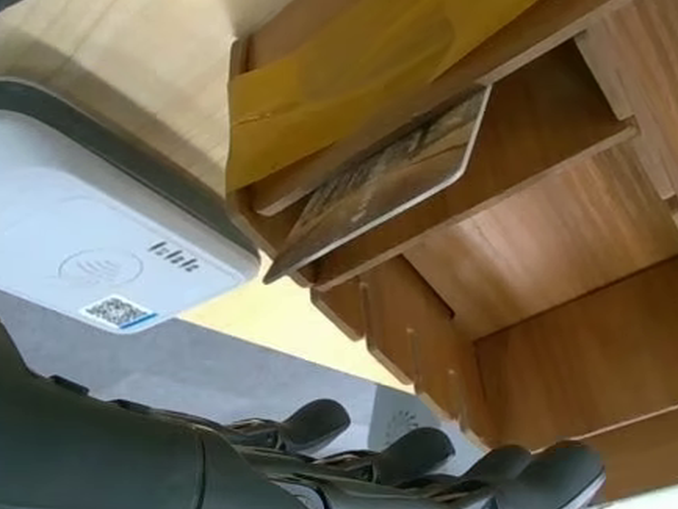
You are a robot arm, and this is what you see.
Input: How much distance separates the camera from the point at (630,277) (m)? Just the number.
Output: 0.232
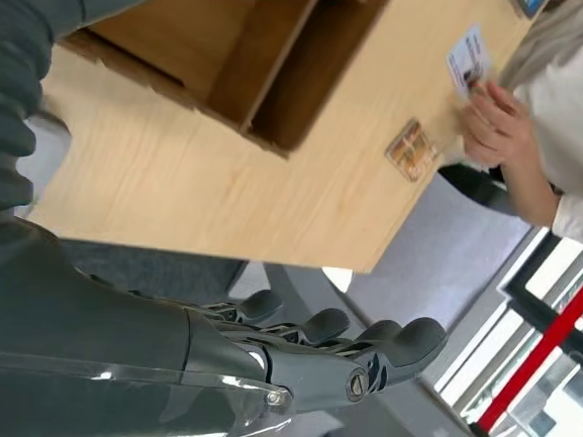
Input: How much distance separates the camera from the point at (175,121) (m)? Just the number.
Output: 0.363
